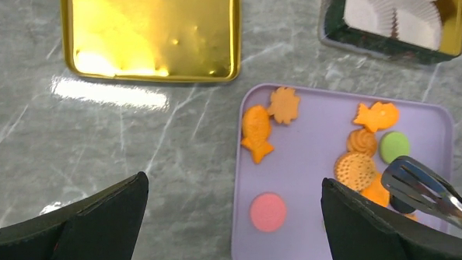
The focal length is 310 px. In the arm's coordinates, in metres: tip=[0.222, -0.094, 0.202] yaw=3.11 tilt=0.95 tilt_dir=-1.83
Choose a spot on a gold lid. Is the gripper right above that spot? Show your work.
Gold lid: at (149, 15)
Where the gripper would land: (187, 168)
Offset right in the picture ≈ -0.043 m
Offset up in the picture ≈ 0.160 m
Picture right, in the arm's axes = (cos(yaw), sin(yaw)) = (cos(3.11), sin(3.11)) = (-1.000, 0.032)
Picture up, in the arm's axes = (-sin(yaw), cos(yaw)) = (-0.032, -1.000)
Move = offset right × picture right + offset up × picture up = -0.043 × (-1.000, 0.032) + 0.160 × (-0.032, -1.000) = (0.038, -0.161) m
Target = tip + move = (0.222, -0.094) + (0.038, -0.161) = (0.260, -0.255) m
Distance to move = √(0.038² + (-0.161)²) = 0.165 m
Lined up (within 0.02 m)? 0.165 ≥ 0.02, so no
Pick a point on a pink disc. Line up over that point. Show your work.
Pink disc: at (268, 212)
Where the gripper would land: (187, 168)
Offset right in the picture ≈ 0.092 m
Offset up in the picture ≈ -0.050 m
Picture right, in the arm's axes = (cos(yaw), sin(yaw)) = (cos(3.11), sin(3.11)) = (-1.000, 0.032)
Picture up, in the arm's axes = (-sin(yaw), cos(yaw)) = (-0.032, -1.000)
Move = offset right × picture right + offset up × picture up = 0.092 × (-1.000, 0.032) + (-0.050) × (-0.032, -1.000) = (-0.090, 0.053) m
Target = tip + move = (0.222, -0.094) + (-0.090, 0.053) = (0.132, -0.041) m
Distance to move = √((-0.090)² + 0.053²) = 0.104 m
Lined up before the move (within 0.02 m)? 0.104 ≥ 0.02, so no
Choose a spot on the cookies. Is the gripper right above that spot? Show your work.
Cookies: at (257, 133)
Where the gripper would land: (187, 168)
Offset right in the picture ≈ 0.072 m
Offset up in the picture ≈ 0.038 m
Picture right, in the arm's axes = (cos(yaw), sin(yaw)) = (cos(3.11), sin(3.11)) = (-1.000, 0.032)
Picture up, in the arm's axes = (-sin(yaw), cos(yaw)) = (-0.032, -1.000)
Move = offset right × picture right + offset up × picture up = 0.072 × (-1.000, 0.032) + 0.038 × (-0.032, -1.000) = (-0.073, -0.036) m
Target = tip + move = (0.222, -0.094) + (-0.073, -0.036) = (0.149, -0.130) m
Distance to move = √((-0.073)² + (-0.036)²) = 0.081 m
Lined up (within 0.02 m)? 0.081 ≥ 0.02, so no
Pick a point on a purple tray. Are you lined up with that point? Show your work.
Purple tray: at (316, 138)
Where the gripper would land: (187, 168)
Offset right in the picture ≈ 0.153 m
Offset up in the picture ≈ 0.037 m
Picture right, in the arm's axes = (cos(yaw), sin(yaw)) = (cos(3.11), sin(3.11)) = (-1.000, 0.032)
Picture up, in the arm's axes = (-sin(yaw), cos(yaw)) = (-0.032, -1.000)
Move = offset right × picture right + offset up × picture up = 0.153 × (-1.000, 0.032) + 0.037 × (-0.032, -1.000) = (-0.154, -0.032) m
Target = tip + move = (0.222, -0.094) + (-0.154, -0.032) = (0.068, -0.126) m
Distance to move = √((-0.154)² + (-0.032)²) = 0.157 m
Lined up (within 0.02 m)? 0.157 ≥ 0.02, so no
